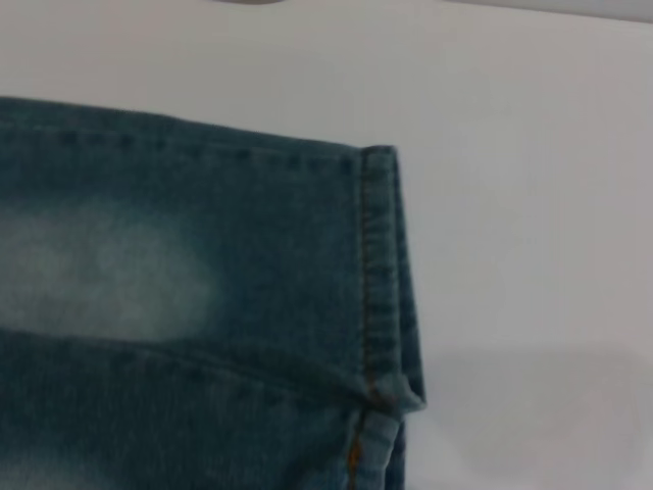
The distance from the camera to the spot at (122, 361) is 25.6 centimeters.
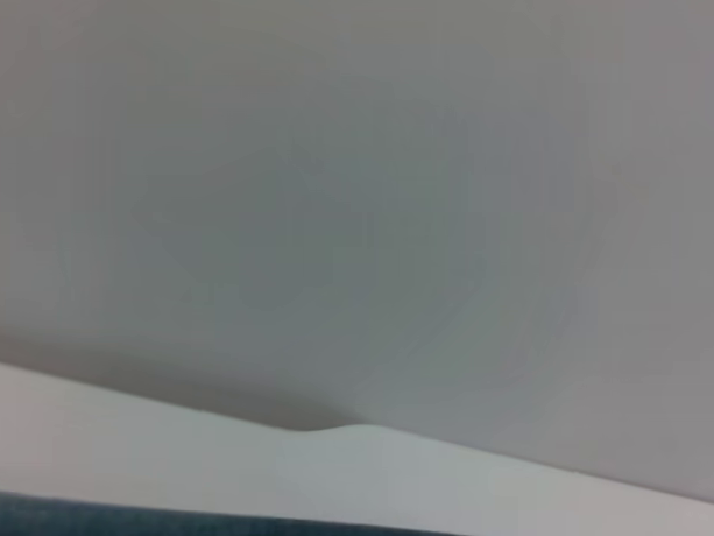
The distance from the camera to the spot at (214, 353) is 48.7 centimeters.
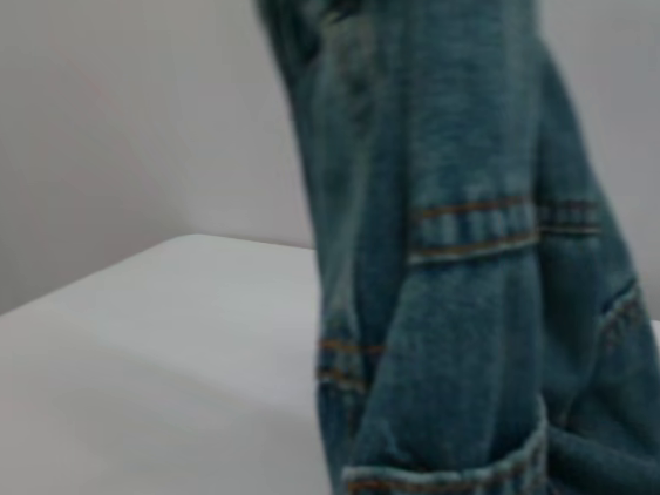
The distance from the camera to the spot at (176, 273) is 63.3 centimeters.
